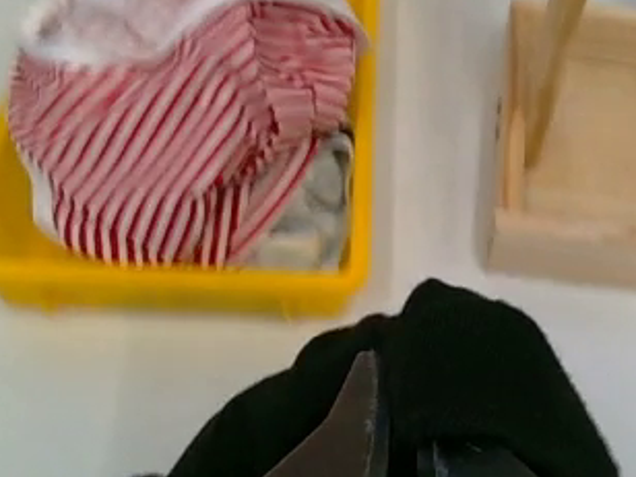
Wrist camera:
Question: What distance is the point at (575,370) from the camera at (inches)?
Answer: 19.8 inches, roughly.

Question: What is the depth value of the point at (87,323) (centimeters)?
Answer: It's 53.4 centimeters away.

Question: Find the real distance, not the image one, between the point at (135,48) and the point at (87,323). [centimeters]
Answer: About 17.7 centimeters.

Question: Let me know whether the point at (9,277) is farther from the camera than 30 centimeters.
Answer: Yes.

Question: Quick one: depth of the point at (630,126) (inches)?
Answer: Somewhere near 24.6 inches.

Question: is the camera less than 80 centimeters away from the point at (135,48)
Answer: Yes.

